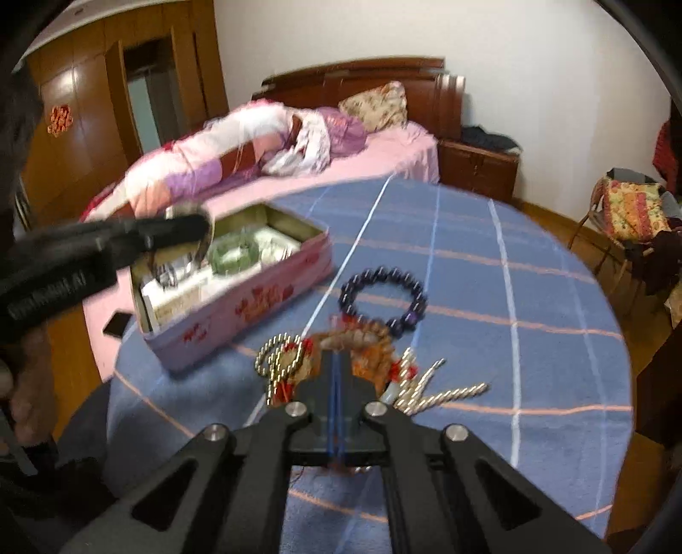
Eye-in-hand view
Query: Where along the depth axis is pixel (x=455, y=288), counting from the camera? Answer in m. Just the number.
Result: 0.241
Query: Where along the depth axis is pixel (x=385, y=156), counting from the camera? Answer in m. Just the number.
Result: 1.123
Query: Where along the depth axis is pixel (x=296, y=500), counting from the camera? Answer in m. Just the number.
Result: 0.119
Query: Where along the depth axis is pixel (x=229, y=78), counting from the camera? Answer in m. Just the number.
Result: 2.181
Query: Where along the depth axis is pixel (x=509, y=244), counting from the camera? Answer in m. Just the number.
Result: 0.277
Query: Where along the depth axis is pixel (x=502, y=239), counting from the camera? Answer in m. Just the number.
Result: 0.285
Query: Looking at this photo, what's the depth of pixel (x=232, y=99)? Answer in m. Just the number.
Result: 2.392
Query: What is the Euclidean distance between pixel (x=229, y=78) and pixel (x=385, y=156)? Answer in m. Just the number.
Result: 2.648
